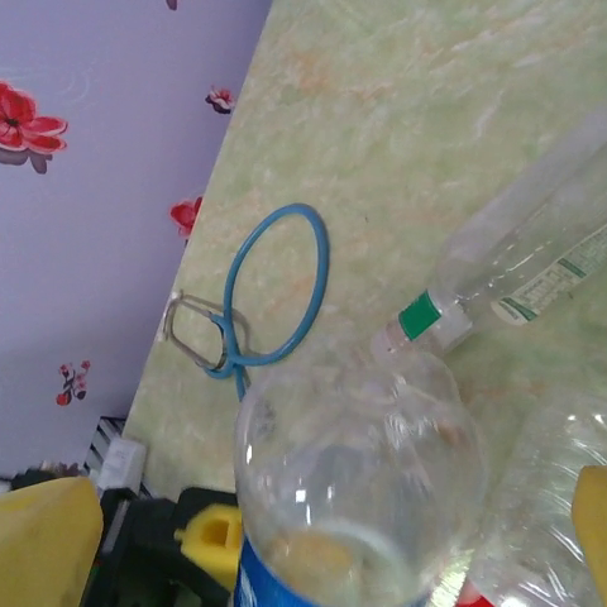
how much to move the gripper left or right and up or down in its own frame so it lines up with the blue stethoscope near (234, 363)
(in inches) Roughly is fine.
left 4, down 8
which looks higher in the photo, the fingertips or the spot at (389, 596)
the fingertips
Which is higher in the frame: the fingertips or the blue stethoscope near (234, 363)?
the blue stethoscope near (234, 363)
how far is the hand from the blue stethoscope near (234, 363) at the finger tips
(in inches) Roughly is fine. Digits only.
17
